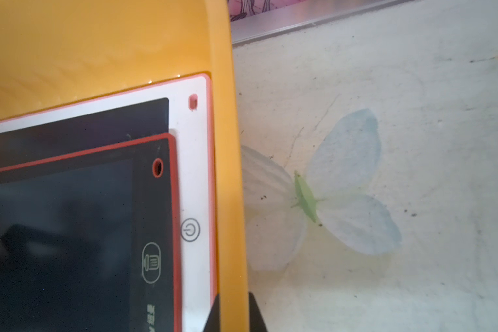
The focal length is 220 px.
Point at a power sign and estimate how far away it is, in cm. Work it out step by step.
Pixel: (190, 230)
Edges: (190, 218), (190, 241)
Apparent size = 241 - 218 = 23 px
Physical size ~ 1.4 cm
Distance from the camera = focal length * physical size / apparent size = 220 * 1.4 / 23 = 13.4 cm
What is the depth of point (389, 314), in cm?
11.8
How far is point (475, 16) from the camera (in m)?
0.139
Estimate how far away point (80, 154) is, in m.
0.152
